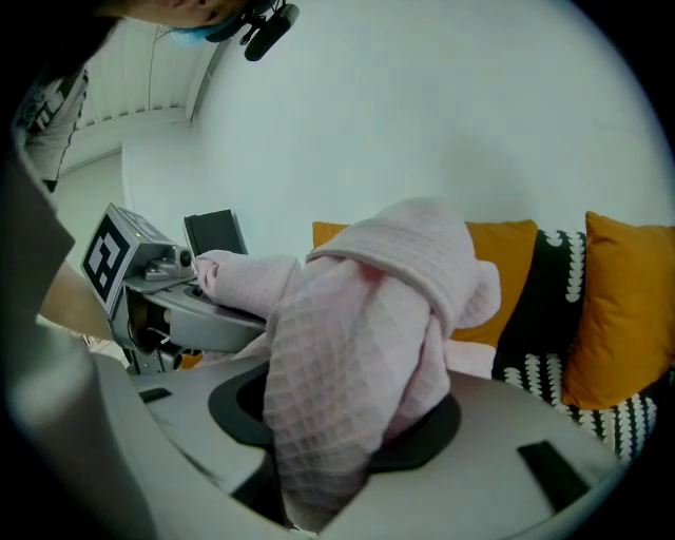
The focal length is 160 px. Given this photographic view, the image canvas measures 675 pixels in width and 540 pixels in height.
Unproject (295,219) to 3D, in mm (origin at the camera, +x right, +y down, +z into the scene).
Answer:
(-200, -226, 709)

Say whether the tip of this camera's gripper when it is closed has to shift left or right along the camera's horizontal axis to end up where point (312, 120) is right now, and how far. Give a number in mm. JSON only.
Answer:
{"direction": "left", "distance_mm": 92}

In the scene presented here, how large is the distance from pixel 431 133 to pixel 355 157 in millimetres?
234

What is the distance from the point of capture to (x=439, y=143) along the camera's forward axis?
29.4cm

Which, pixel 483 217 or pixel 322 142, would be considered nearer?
pixel 483 217

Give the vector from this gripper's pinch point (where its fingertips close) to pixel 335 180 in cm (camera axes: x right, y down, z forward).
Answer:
(-0.3, -35.9, 41.0)

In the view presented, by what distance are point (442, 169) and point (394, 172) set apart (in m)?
0.127

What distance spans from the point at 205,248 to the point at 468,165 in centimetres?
146.6

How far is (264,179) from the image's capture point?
75.8cm

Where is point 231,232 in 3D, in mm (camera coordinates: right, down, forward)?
(-855, -286, 1115)

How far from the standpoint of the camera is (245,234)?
3.460ft

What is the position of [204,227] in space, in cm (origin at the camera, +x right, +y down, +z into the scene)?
(-99.1, -30.3, 94.8)

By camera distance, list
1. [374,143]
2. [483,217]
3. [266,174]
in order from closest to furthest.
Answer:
[483,217] → [374,143] → [266,174]

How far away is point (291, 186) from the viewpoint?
656 millimetres

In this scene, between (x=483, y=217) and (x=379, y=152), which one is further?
(x=379, y=152)

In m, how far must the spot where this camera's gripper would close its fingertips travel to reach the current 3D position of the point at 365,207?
0.463

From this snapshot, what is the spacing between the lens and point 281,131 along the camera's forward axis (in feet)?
1.878

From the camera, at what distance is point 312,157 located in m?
0.535

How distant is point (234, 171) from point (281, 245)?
2.314 ft

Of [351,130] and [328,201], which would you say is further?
[328,201]

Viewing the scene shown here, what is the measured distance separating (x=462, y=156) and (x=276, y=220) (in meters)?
0.812

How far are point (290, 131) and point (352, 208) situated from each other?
0.464m

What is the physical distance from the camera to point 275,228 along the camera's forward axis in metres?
0.819

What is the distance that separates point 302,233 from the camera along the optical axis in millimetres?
711

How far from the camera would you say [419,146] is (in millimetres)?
325

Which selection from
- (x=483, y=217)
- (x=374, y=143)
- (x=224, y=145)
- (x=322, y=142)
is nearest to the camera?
(x=483, y=217)
